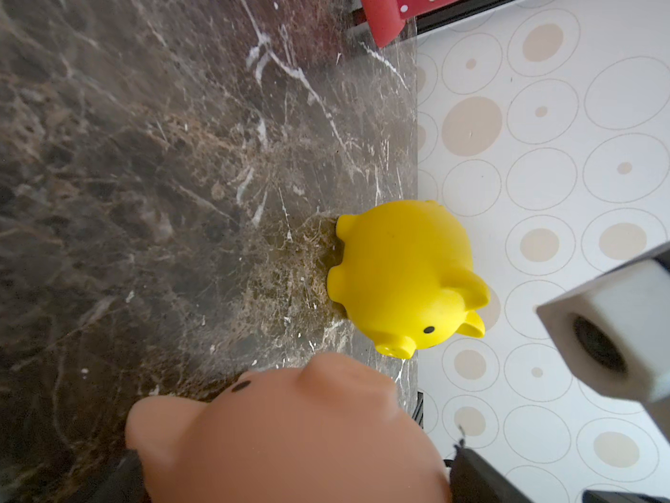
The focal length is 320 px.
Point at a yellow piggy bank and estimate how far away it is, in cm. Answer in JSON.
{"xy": [409, 290], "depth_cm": 21.8}
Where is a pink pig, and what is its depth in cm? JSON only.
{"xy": [295, 475], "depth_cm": 7.8}
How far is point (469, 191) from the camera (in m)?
0.646
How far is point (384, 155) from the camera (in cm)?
41.4
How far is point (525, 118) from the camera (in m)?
0.596
